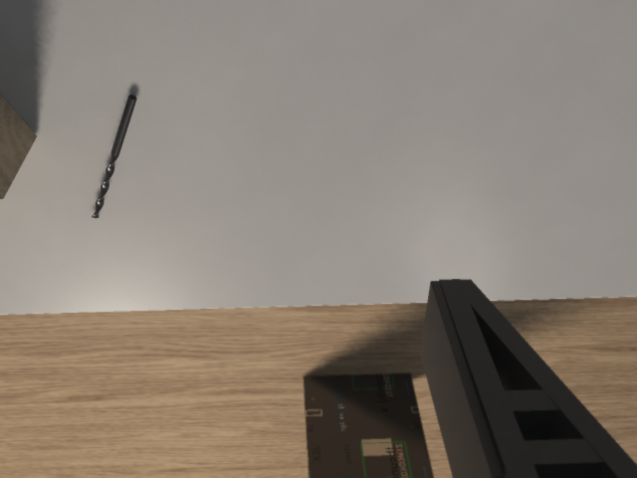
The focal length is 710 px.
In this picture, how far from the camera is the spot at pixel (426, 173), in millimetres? Approximately 268 mm.
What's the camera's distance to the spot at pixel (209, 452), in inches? Approximately 72.0 in.
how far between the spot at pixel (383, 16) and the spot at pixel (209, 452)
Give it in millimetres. Approximately 1742 mm.
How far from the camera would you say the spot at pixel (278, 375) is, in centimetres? Approximately 167.0 cm.
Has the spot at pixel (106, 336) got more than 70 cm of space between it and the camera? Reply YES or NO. YES.
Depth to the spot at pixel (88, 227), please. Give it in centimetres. Approximately 27.3 cm.
